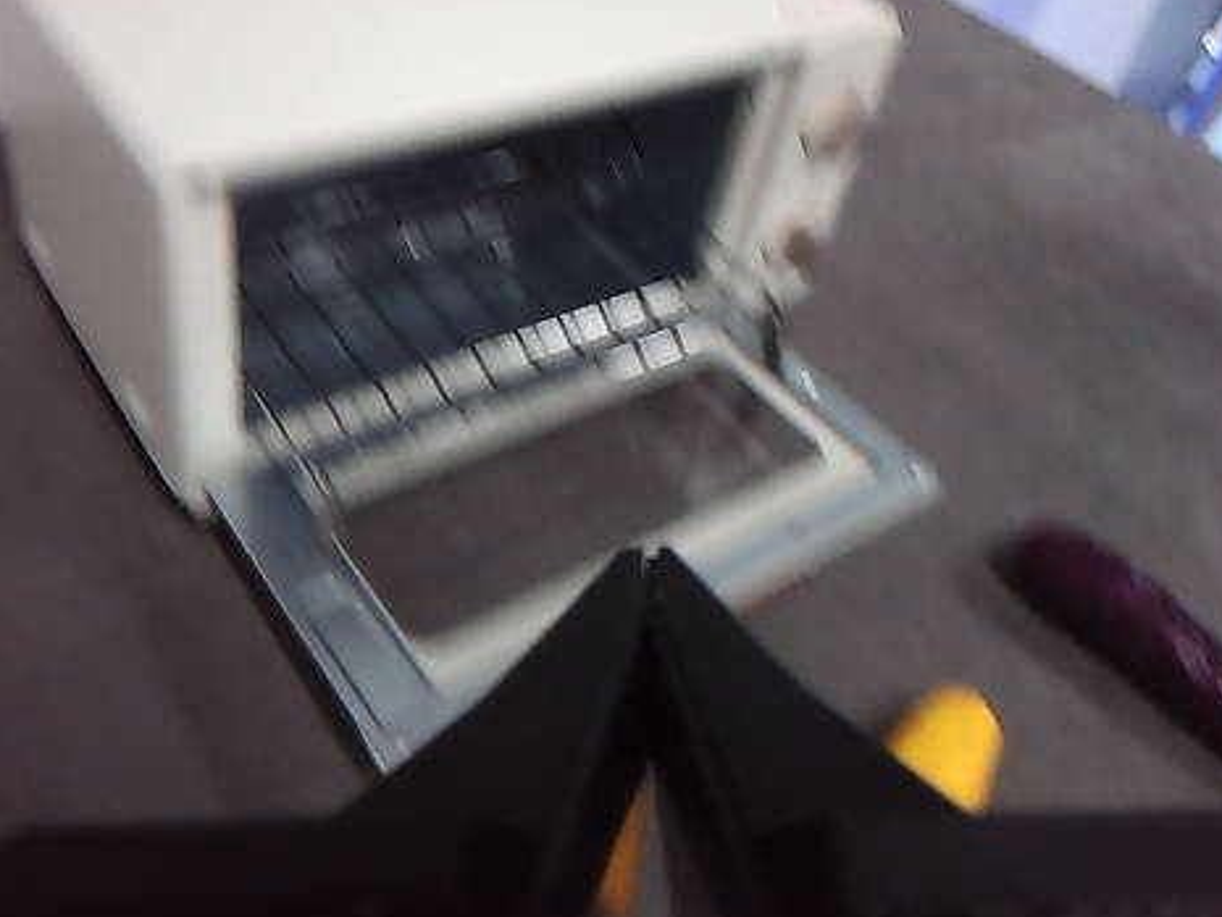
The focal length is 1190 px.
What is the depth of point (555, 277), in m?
0.67
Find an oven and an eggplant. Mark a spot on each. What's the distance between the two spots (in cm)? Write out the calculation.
Oven: at (445, 111), depth ≈ 43.8 cm
Eggplant: at (1168, 660), depth ≈ 53.9 cm
Offset in the image plane ≈ 38.3 cm
Depth offset = 53.9 - 43.8 = 10.1 cm
Straight-line distance = √(offset in the image plane² + depth offset²) = √(38.3² + 10.1²) = 39.6 cm
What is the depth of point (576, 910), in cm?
8.6
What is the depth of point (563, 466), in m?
0.60
